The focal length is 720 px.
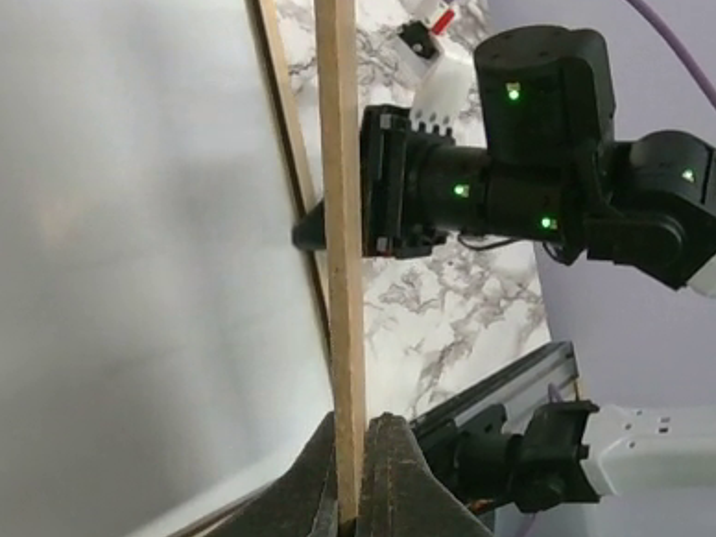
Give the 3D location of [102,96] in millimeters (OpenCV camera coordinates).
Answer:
(-153, -102, 453)

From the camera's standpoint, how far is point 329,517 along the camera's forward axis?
88 mm

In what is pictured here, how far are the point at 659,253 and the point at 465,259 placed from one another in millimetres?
376

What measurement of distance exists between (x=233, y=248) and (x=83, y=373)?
0.143m

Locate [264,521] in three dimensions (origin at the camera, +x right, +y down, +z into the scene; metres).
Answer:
(-0.011, 0.031, 0.086)

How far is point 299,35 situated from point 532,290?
1.417ft

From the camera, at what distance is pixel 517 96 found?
0.399 m

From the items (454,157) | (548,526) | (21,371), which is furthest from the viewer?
(548,526)

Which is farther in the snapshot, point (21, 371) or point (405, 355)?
point (405, 355)

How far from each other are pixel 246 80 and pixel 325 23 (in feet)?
1.573

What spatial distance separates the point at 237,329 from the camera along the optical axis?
1.655 feet

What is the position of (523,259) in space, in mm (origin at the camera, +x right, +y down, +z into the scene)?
(200, -11, 872)

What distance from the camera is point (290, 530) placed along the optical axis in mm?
82

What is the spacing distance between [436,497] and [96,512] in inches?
14.28

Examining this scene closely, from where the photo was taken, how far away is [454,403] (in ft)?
2.306

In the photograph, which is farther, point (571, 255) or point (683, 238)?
point (571, 255)

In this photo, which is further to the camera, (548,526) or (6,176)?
(548,526)

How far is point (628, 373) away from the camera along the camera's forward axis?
89.1 cm

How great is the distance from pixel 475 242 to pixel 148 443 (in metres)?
0.444

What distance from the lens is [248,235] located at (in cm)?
52.7

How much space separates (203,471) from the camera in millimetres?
462

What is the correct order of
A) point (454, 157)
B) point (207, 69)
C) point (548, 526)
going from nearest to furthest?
point (454, 157) → point (207, 69) → point (548, 526)

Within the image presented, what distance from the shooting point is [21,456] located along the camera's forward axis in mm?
376
